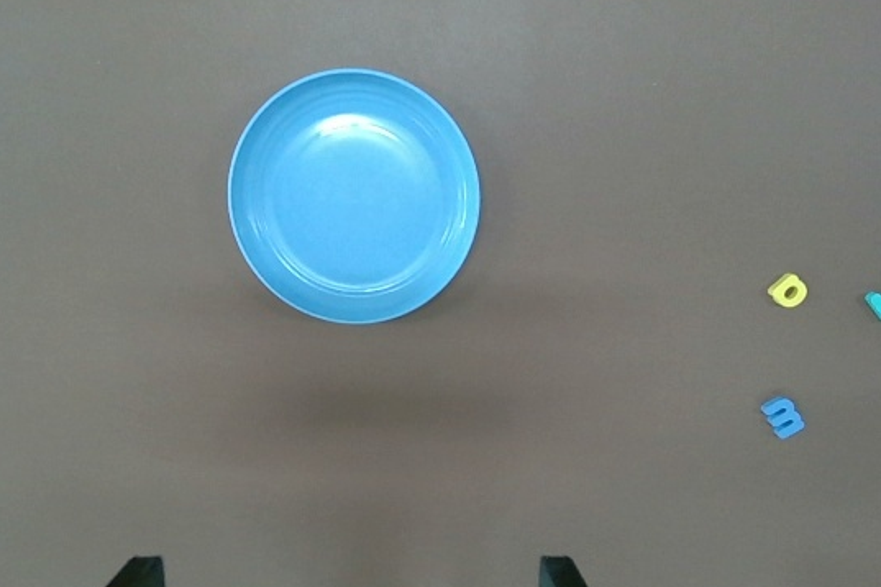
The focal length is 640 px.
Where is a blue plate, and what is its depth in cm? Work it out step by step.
Position in the image: (353, 184)
Edges: (353, 69), (353, 322)
Apparent size = 322 − 69 = 253 px
Physical size ≈ 19.5 cm
Distance = focal length × physical size ÷ apparent size = 640 × 19.5 ÷ 253 = 49.3 cm
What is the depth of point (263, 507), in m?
0.60
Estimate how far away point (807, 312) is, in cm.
53.6
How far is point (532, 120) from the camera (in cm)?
49.9
